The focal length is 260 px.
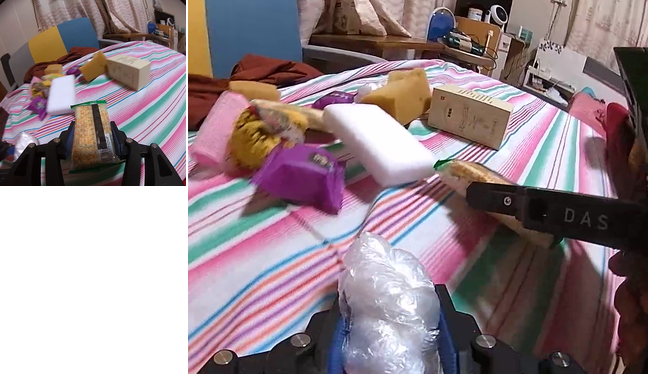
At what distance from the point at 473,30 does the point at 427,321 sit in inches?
92.46

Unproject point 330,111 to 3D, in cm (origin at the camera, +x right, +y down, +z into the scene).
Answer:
(-7.2, -6.5, 20.5)

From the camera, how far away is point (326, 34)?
1092 millimetres

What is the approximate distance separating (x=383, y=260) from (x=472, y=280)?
6.5 cm

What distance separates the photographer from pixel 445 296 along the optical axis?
0.341 feet

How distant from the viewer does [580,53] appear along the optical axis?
6.988 ft

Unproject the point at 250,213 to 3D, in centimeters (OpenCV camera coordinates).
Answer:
(-11.1, 1.5, 14.8)

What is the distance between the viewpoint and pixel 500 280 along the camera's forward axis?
14.4cm

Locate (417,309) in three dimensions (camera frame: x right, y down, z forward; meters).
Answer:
(0.001, 0.045, 0.089)

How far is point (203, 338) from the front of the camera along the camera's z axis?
0.251 ft

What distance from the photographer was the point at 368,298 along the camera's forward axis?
3.45 inches

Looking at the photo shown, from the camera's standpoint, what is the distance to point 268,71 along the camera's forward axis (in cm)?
34.0

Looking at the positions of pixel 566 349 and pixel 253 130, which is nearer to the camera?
pixel 566 349

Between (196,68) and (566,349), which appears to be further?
(196,68)

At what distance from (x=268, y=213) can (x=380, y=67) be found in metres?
0.42

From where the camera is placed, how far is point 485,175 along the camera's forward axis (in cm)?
18.1

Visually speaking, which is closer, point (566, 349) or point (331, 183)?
point (566, 349)

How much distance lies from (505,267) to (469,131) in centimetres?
19.4

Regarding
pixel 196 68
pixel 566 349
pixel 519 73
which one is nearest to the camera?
pixel 566 349

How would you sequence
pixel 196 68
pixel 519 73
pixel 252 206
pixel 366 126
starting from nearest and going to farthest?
1. pixel 252 206
2. pixel 366 126
3. pixel 196 68
4. pixel 519 73

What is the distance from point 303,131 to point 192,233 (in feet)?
0.41

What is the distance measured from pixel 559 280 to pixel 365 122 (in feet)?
0.61

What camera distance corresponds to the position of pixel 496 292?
13.7 centimetres
